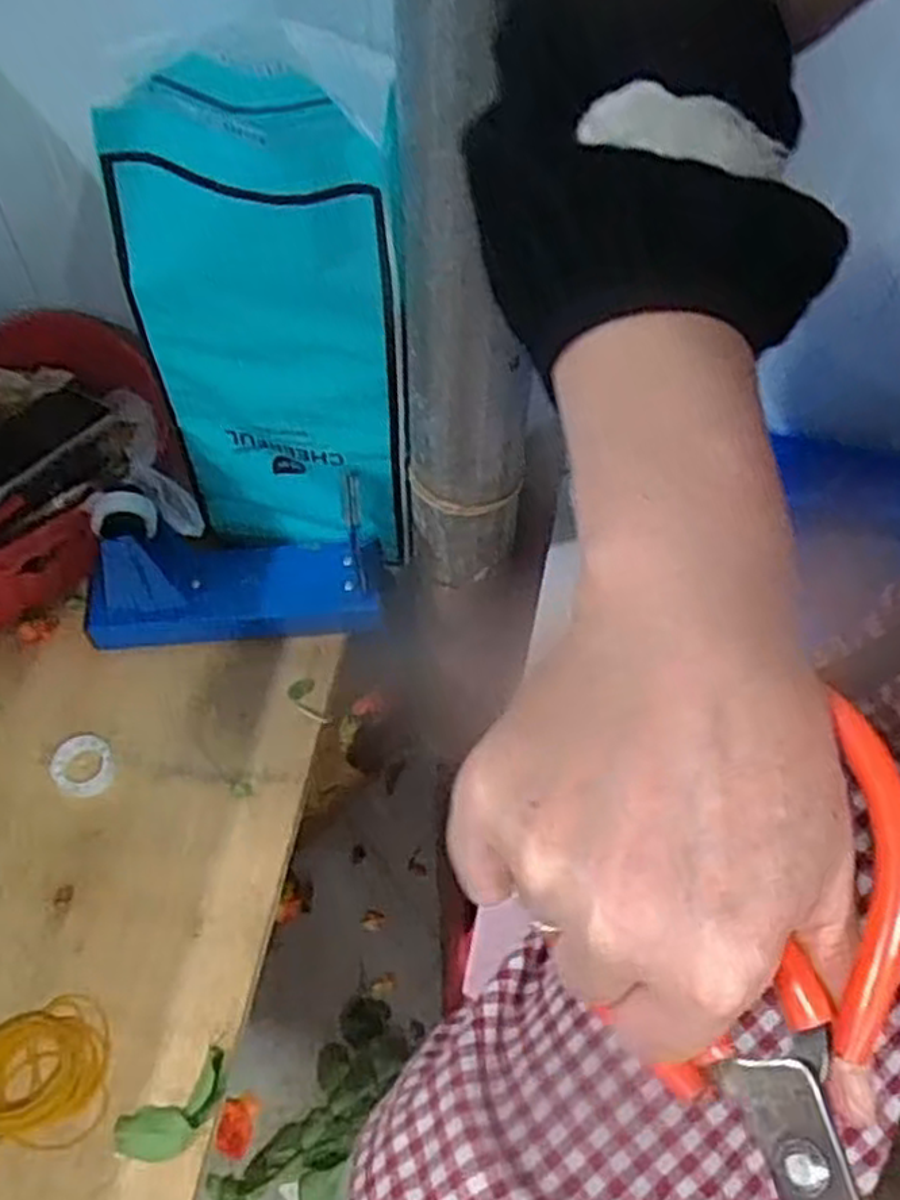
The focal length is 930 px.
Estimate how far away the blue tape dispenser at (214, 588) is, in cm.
63.8
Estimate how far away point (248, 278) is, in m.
0.527
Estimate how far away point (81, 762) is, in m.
0.599
